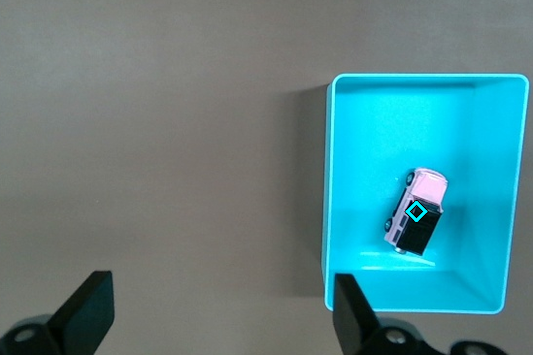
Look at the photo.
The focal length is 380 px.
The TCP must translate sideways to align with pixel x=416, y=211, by 24.6 cm right.
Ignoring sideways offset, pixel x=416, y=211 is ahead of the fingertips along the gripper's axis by 35.6 cm.
